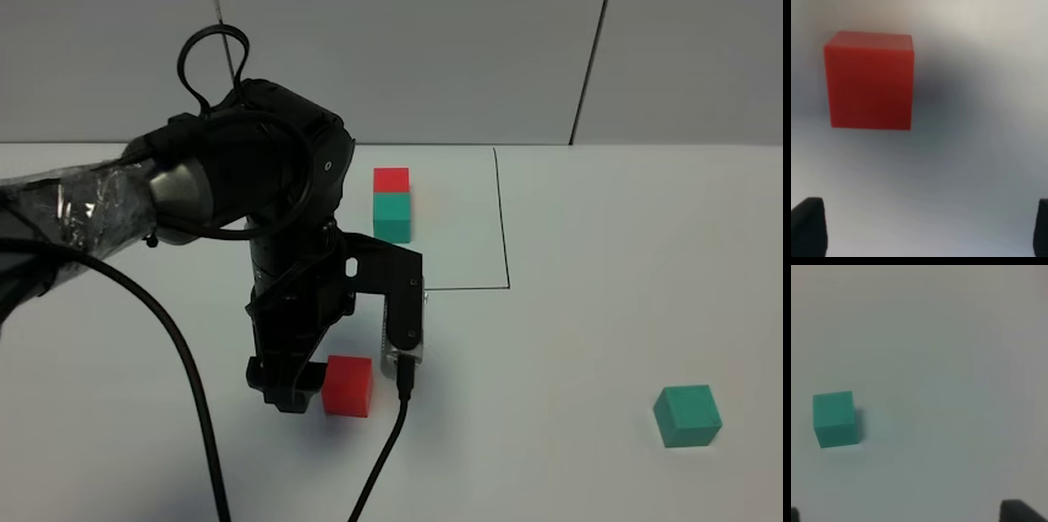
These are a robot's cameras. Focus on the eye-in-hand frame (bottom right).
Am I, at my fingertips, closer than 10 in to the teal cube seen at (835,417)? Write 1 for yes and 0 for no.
1
